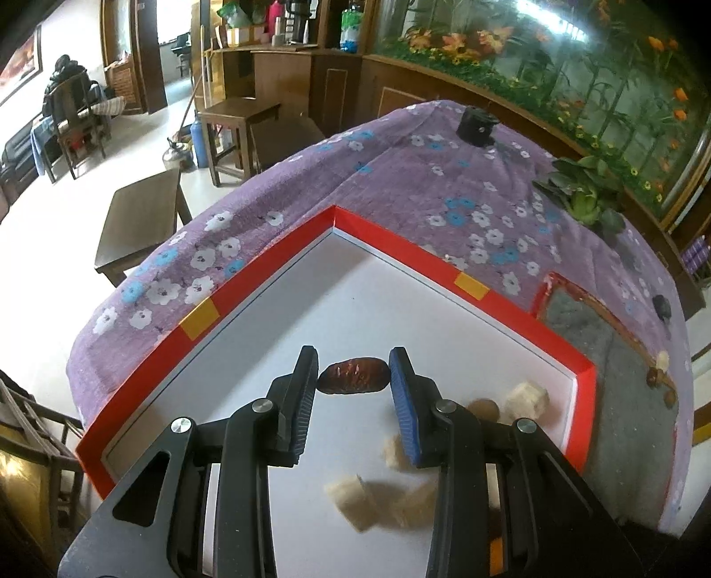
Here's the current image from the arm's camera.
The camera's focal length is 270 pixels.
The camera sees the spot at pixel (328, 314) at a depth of 7in.
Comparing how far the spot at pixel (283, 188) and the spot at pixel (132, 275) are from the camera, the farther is the spot at pixel (283, 188).
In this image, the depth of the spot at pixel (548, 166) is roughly 17in.
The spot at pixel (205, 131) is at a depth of 44in.
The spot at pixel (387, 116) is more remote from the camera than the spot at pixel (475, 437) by 13in.
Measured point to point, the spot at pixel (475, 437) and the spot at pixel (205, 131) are 62in apart.
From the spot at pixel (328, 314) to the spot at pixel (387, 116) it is 15in.
